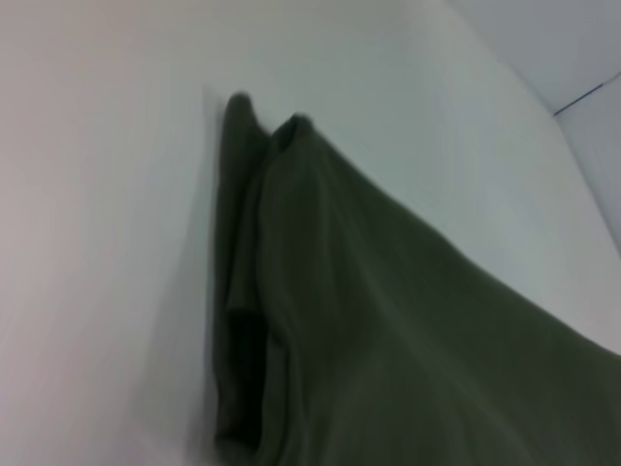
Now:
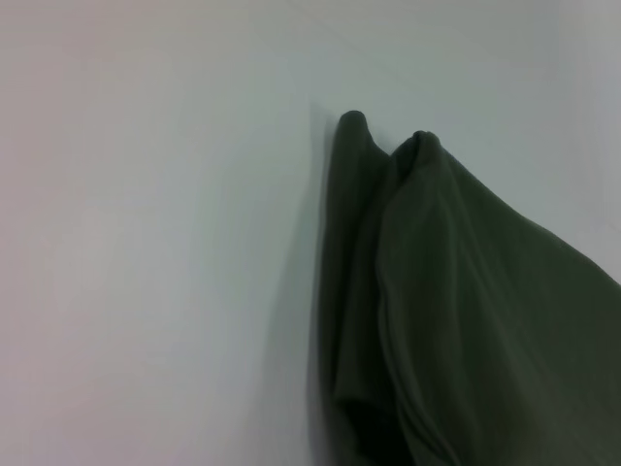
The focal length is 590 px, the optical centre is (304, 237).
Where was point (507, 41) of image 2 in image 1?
[370, 61]
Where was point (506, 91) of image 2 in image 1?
[369, 101]
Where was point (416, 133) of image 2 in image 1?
[294, 113]
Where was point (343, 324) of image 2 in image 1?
[233, 257]
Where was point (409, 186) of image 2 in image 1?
[288, 153]
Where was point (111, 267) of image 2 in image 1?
[32, 194]
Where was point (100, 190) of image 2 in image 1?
[21, 132]
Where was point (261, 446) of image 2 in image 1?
[164, 348]
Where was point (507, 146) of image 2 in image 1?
[370, 144]
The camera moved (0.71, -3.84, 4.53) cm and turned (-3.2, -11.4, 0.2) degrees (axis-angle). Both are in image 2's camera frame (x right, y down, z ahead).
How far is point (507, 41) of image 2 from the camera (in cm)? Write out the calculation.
In image 1: (370, 61)
Lens distortion: small
Corrected for the turn = (370, 61) rotated by (3.2, 11.4, -0.2) degrees = (495, 15)
Parallax in y = 15 - 41 = -26 px
Pixels from centre = 15 - 237 = -222 px
Depth = (focal length * move down - pixels from centre * move ahead) / parallax = (590 * (-3.84) - (-222) * 4.53) / (-26) = (-2265.6 - (-1005.66)) / (-26) = -1259.94 / (-26) = 48.5 cm
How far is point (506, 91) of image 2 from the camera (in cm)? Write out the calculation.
In image 1: (369, 101)
Lens distortion: small
Corrected for the turn = (369, 101) rotated by (3.2, 11.4, -0.2) degrees = (494, 58)
Parallax in y = 58 - 91 = -33 px
Pixels from centre = 58 - 237 = -179 px
Depth = (focal length * move down - pixels from centre * move ahead) / parallax = (590 * (-3.84) - (-179) * 4.53) / (-33) = (-2265.6 - (-810.87)) / (-33) = -1454.73 / (-33) = 44.1 cm
